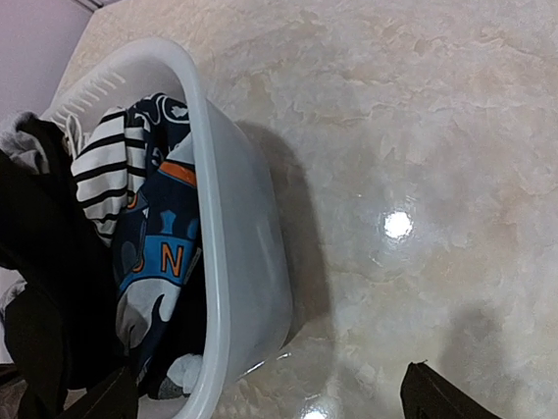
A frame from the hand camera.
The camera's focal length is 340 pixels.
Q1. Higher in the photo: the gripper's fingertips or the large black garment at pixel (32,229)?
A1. the large black garment at pixel (32,229)

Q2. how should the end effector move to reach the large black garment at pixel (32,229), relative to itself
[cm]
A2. 15.4 centimetres to the left; 0.4 centimetres up; 10.1 centimetres forward

